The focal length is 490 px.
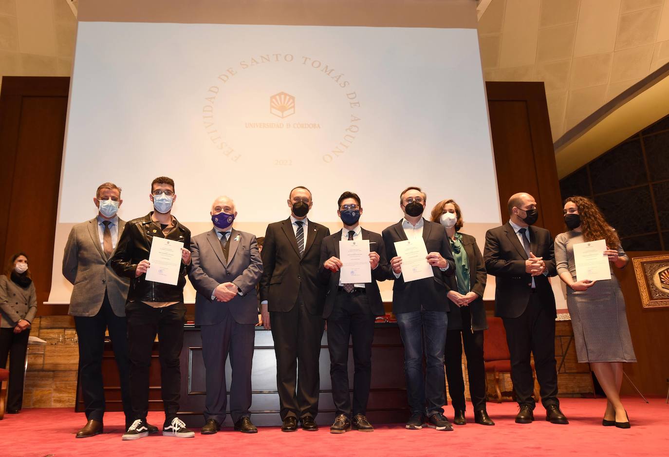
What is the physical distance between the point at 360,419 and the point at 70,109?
4306 mm

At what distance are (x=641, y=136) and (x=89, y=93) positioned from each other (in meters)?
8.19

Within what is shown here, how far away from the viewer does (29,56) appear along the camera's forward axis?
6496mm

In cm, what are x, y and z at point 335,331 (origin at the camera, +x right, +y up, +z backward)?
(0, -66, -319)

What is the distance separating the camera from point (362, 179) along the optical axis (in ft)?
17.3

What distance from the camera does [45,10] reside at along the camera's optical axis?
628 centimetres

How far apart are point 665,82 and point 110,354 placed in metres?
8.06

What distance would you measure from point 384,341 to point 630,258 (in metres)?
4.30

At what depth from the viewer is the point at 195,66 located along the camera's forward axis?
17.8ft

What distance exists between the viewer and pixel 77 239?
10.5 feet

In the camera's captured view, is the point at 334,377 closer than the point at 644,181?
Yes

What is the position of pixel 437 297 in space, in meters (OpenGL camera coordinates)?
(0.66, -0.44, -3.16)

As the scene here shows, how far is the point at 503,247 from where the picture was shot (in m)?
3.51

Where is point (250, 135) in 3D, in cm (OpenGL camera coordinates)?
(-90, 99, -529)

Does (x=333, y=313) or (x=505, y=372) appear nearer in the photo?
(x=333, y=313)

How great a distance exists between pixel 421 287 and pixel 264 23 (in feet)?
12.8

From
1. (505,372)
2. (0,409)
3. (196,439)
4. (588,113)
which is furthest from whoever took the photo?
(588,113)

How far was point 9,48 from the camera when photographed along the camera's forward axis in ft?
21.1

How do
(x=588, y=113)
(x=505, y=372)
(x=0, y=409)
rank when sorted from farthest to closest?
(x=588, y=113) > (x=505, y=372) > (x=0, y=409)

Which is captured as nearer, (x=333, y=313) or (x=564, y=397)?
(x=333, y=313)

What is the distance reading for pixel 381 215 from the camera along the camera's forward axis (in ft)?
17.0

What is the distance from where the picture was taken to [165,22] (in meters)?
5.50

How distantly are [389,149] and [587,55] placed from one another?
361 centimetres
